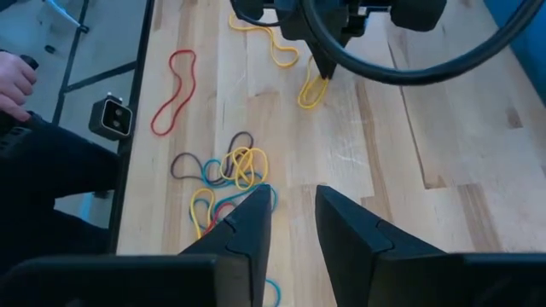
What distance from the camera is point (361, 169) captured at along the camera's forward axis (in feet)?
0.908

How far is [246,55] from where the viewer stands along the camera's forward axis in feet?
1.257

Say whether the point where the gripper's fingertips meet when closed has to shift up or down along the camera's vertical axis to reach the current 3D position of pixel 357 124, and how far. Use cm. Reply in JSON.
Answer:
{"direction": "up", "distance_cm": 4.7}

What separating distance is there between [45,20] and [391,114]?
11.090 feet

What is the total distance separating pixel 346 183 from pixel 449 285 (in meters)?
0.242

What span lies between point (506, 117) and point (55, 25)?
3286mm

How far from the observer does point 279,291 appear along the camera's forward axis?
0.266 m

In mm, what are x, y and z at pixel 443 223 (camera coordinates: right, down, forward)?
(147, 61, 237)

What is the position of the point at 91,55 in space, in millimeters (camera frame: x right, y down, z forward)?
(-1388, -752, 2129)

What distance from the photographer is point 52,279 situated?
3.3cm

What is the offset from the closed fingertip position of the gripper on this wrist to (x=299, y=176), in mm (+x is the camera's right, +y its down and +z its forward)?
(20, 8, 188)

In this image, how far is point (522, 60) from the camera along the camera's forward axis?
0.251 metres

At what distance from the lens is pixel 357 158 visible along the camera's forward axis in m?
0.282

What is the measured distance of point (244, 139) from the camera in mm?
338

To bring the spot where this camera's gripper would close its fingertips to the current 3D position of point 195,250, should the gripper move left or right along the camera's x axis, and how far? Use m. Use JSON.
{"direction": "left", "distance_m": 0.027}

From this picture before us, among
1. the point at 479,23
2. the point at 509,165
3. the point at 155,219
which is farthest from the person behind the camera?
the point at 155,219

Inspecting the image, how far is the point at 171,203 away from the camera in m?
0.344

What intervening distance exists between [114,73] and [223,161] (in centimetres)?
198.6

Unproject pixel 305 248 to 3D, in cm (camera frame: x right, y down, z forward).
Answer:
(3.3, 9.4, 27.0)

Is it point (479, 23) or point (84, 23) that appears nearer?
point (479, 23)

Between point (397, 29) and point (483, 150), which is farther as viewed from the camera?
point (397, 29)

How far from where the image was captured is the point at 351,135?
0.958ft

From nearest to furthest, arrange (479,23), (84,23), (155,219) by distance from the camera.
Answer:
(479,23) → (155,219) → (84,23)

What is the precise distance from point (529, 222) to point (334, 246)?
0.747 feet

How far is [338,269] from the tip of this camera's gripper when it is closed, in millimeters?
32

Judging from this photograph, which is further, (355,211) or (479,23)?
(479,23)

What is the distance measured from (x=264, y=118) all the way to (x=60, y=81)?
2507 millimetres
